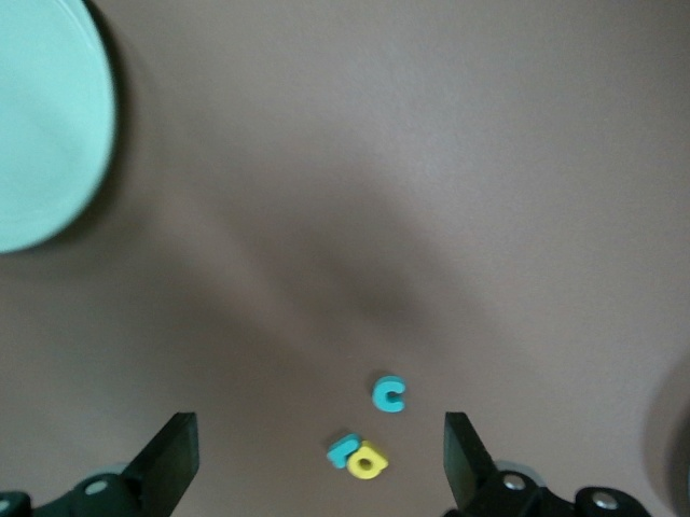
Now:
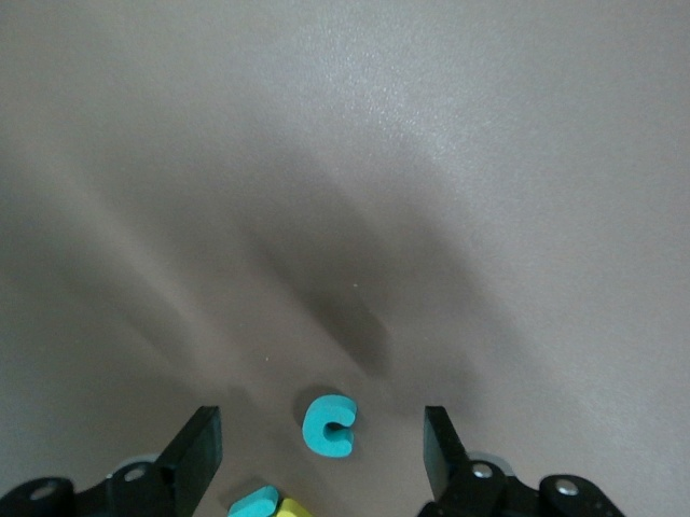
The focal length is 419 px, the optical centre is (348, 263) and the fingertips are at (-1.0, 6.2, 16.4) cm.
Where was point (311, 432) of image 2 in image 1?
[377, 398]
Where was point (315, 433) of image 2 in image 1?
[380, 398]
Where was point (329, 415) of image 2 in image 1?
[388, 387]
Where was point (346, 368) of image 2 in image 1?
[396, 358]
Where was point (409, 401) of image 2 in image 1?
[437, 378]
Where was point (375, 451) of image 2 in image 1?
[418, 408]
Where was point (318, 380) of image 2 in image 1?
[379, 367]
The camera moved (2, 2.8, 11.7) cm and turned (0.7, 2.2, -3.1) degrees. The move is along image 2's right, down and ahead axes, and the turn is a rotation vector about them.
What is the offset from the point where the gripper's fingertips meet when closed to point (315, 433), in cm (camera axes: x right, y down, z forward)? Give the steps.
In image 1: (380, 398)
Lens distortion: small
Without the rotation = (380, 398) rotated by (-0.7, -2.2, 3.1) degrees = (356, 405)
Shift in x = 356 - 315 = 41 px
Pixels from centre = 356 - 348 = 8 px
Depth = (focal length × move right - pixels from centre × move ahead) / shift = (419 × 2 - 8 × 11.7) / 41 = (838 - 93.6) / 41 = 744.4 / 41 = 18.2 cm
Right of the camera = (x - centre x) × depth / focal length = (315 - 348) × 18.2 / 419 = -1.4 cm
Down from the camera = (y - centre y) × depth / focal length = (433 - 263) × 18.2 / 419 = 7.4 cm
Offset = (right, down, depth) - fingertips = (-1.4, 7.4, 18.2) - (-1.0, 6.2, 16.4) = (-0.4, 1.2, 1.8) cm
Between the fingers? no
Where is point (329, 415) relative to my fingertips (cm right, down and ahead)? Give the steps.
In image 1: (388, 387)
Lens distortion: small
Without the rotation = (388, 387) rotated by (-0.7, -2.2, 3.1) degrees = (365, 394)
Shift in x = 365 - 329 = 36 px
Pixels from centre = 365 - 348 = 17 px
Depth = (focal length × move right - pixels from centre × move ahead) / shift = (419 × 2 - 17 × 11.7) / 36 = (838 - 198.9) / 36 = 639.1 / 36 = 17.8 cm
Right of the camera = (x - centre x) × depth / focal length = (329 - 348) × 17.8 / 419 = -0.8 cm
Down from the camera = (y - centre y) × depth / focal length = (415 - 263) × 17.8 / 419 = 6.5 cm
Offset = (right, down, depth) - fingertips = (-0.8, 6.5, 17.8) - (-1.0, 6.2, 16.4) = (0.2, 0.3, 1.4) cm
Between the fingers? maybe
